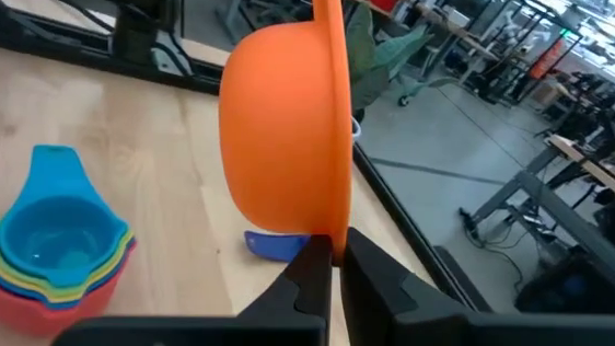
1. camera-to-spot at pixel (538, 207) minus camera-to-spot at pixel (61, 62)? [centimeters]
213 cm
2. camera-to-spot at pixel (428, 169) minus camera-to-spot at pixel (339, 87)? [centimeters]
285 cm
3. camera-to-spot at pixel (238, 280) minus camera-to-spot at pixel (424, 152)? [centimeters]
-284 cm
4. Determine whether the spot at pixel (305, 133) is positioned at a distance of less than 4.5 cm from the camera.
nope
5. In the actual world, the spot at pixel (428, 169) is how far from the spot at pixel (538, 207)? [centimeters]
81 cm
